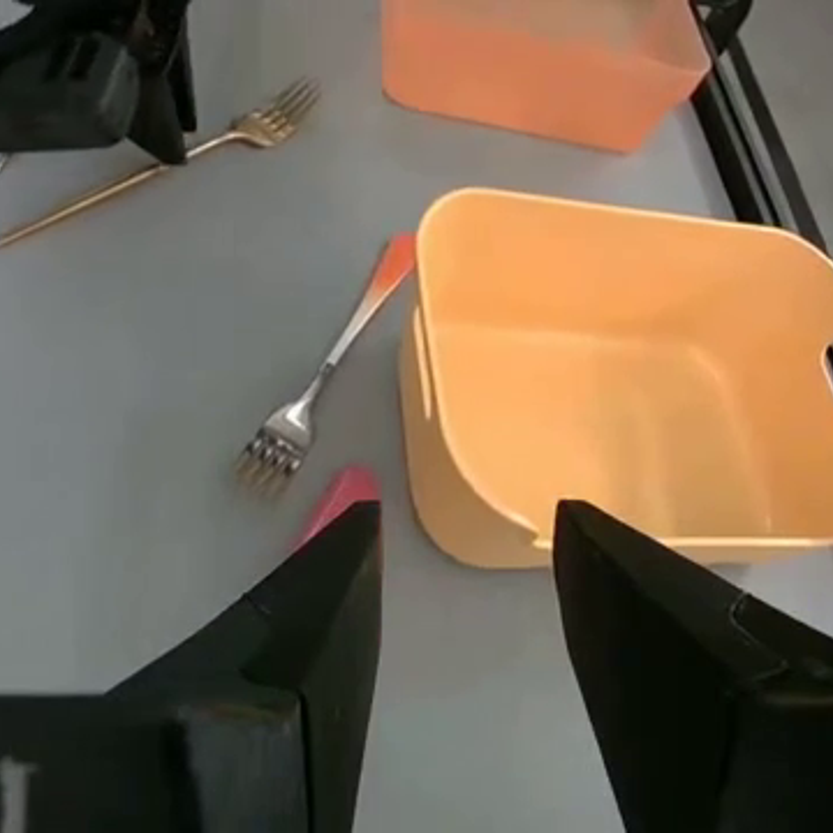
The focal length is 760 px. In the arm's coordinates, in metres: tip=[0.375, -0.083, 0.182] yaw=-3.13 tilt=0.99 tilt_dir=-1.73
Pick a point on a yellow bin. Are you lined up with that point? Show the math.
Yellow bin: pixel (651, 382)
Going straight down, the gripper lands at: (316, 769)
Offset right in the image ≈ 0.152 m
Offset up in the image ≈ 0.184 m
Image right, in the arm's axes = (cos(yaw), sin(yaw)) = (cos(-3.13), sin(-3.13)) = (-1.000, -0.012)
Image up, in the arm's axes = (-sin(yaw), cos(yaw)) = (0.012, -1.000)
Move = offset right × image right + offset up × image up = 0.152 × (-1.000, -0.012) + 0.184 × (0.012, -1.000) = (-0.150, -0.186) m
Goal = tip + move = (0.375, -0.083) + (-0.150, -0.186) = (0.225, -0.269) m
Length of the move = √((-0.150)² + (-0.186)²) = 0.239 m
Lined up (within 0.02 m)? 0.239 ≥ 0.02, so no
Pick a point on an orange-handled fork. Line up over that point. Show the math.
Orange-handled fork: pixel (338, 348)
Going straight down, the gripper lands at: (316, 769)
Offset right in the image ≈ -0.006 m (measured parallel to the ground, though from here the point appears right of the landing spot)
Offset up in the image ≈ 0.170 m
Image right, in the arm's axes = (cos(yaw), sin(yaw)) = (cos(-3.13), sin(-3.13)) = (-1.000, -0.012)
Image up, in the arm's axes = (-sin(yaw), cos(yaw)) = (0.012, -1.000)
Move = offset right × image right + offset up × image up = -0.006 × (-1.000, -0.012) + 0.170 × (0.012, -1.000) = (0.008, -0.170) m
Goal = tip + move = (0.375, -0.083) + (0.008, -0.170) = (0.383, -0.253) m
Length of the move = √(0.008² + (-0.170)²) = 0.170 m
Lined up before the move (within 0.02 m)? 0.170 ≥ 0.02, so no
